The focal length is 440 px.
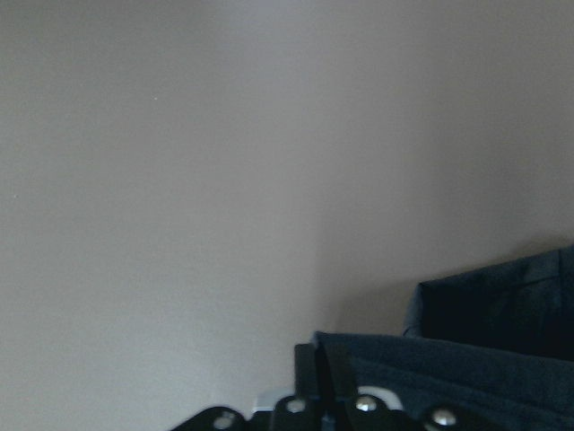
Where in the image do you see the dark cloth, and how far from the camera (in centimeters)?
(466, 377), 19.7 centimeters

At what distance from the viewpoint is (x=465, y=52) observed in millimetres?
302

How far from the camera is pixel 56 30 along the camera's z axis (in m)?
0.323

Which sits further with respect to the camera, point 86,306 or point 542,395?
point 86,306

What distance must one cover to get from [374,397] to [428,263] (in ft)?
0.545

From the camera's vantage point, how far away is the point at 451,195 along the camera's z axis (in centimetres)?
28.1

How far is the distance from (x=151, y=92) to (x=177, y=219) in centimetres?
9.6

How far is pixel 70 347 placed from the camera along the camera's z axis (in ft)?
0.851

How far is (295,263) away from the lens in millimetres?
274

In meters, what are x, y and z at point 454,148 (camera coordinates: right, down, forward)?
(0.085, -0.044, 0.289)

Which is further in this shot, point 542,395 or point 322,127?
point 322,127

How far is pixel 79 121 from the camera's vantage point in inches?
11.99

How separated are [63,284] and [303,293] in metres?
0.149

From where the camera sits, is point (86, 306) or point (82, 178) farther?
point (82, 178)

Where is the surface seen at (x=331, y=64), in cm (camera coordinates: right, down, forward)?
(0.4, -10.5, 30.6)

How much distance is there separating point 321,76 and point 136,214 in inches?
6.07

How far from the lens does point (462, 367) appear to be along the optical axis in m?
0.199

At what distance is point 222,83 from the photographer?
307mm
